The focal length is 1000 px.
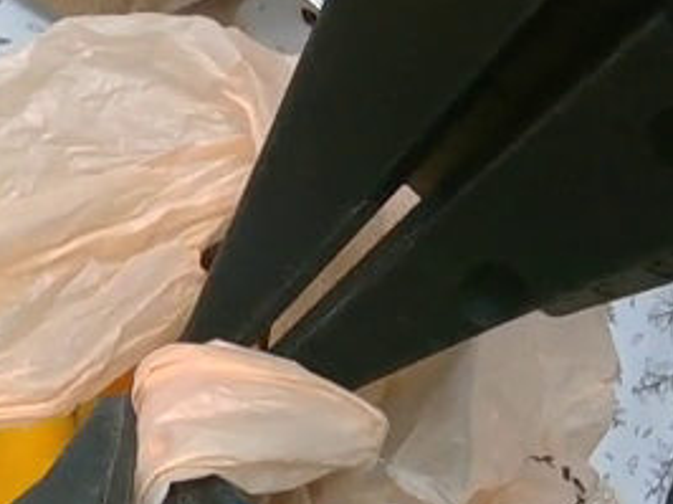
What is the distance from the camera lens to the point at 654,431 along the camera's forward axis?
403 mm

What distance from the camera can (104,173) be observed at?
0.202m

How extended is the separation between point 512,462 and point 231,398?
9.4cm

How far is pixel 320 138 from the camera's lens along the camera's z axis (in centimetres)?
12.6

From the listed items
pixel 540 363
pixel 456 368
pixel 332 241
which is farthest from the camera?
pixel 540 363

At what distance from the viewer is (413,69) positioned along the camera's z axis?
114mm

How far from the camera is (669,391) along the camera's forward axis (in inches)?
16.22

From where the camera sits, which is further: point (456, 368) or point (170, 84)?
point (170, 84)

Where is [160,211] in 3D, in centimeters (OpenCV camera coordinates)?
(-3.6, -0.8, 20.0)

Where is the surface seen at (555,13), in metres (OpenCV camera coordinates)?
(0.022, -0.024, 0.108)

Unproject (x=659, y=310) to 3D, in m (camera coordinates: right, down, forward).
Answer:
(0.127, 0.024, 0.425)

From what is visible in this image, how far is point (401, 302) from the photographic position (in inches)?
5.12

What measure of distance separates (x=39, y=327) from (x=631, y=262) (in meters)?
0.115

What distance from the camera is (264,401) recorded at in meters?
0.121

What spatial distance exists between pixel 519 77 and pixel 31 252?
112mm

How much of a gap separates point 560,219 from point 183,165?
109 mm

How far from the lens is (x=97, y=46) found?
22.5cm

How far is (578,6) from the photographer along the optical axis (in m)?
0.107

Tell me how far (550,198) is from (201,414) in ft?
0.151

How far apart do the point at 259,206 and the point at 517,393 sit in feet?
0.296

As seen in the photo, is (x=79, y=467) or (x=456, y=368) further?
(x=456, y=368)

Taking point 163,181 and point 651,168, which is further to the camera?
point 163,181

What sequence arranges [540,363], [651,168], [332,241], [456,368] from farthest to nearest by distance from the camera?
[540,363] → [456,368] → [332,241] → [651,168]
